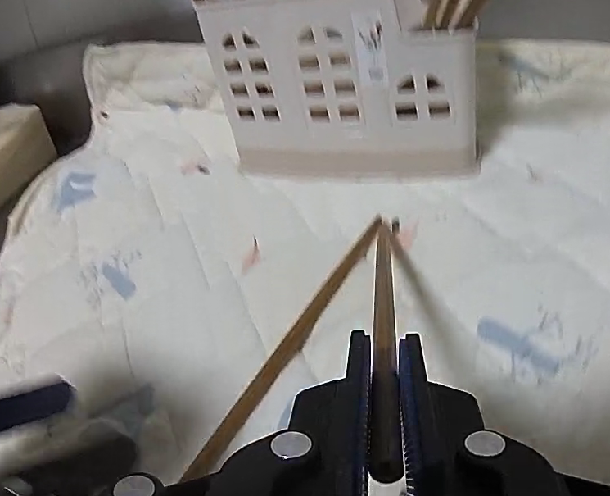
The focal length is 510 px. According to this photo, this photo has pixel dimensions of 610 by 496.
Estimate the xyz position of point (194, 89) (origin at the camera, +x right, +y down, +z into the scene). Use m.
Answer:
(-0.109, -0.149, 0.462)

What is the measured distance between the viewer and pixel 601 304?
0.23 meters

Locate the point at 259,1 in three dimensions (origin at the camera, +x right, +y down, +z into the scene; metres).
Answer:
(-0.033, -0.159, 0.300)

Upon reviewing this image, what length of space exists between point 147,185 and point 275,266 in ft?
0.57

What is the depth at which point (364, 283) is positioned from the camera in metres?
0.28

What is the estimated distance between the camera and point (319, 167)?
0.38 metres

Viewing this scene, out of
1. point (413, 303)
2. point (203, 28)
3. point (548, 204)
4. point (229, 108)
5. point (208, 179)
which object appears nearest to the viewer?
point (413, 303)

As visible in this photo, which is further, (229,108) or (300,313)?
(229,108)

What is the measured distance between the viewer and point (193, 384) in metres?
0.25

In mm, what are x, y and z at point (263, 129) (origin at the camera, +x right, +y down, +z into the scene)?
(-33, -89, 374)

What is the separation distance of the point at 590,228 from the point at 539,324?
0.09 m

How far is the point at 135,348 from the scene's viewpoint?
279 millimetres

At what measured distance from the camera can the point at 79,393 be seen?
0.26m

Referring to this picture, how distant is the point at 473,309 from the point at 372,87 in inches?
6.30

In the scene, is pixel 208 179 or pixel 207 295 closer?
pixel 207 295

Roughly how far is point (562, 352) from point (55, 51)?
58.4 centimetres

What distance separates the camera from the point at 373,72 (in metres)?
0.31

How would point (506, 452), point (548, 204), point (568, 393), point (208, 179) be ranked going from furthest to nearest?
point (208, 179)
point (548, 204)
point (568, 393)
point (506, 452)

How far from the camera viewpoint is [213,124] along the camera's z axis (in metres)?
0.47

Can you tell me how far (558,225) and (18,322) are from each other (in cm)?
36.8

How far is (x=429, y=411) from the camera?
8.2 cm

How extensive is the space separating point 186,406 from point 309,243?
131 millimetres

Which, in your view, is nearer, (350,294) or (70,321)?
(350,294)
